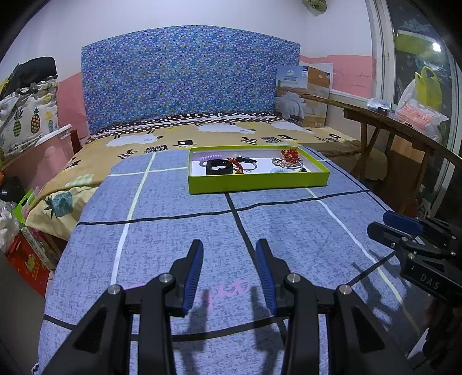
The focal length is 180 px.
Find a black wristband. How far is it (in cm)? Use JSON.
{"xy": [212, 163], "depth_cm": 36.2}
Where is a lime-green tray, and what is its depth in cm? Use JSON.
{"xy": [247, 181], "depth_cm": 29.2}
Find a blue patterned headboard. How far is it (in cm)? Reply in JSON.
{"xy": [162, 72], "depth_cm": 104.2}
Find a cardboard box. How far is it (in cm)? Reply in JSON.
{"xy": [294, 80], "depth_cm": 111.3}
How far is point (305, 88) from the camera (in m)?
1.052
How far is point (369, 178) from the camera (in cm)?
86.6
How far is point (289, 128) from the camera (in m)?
1.123
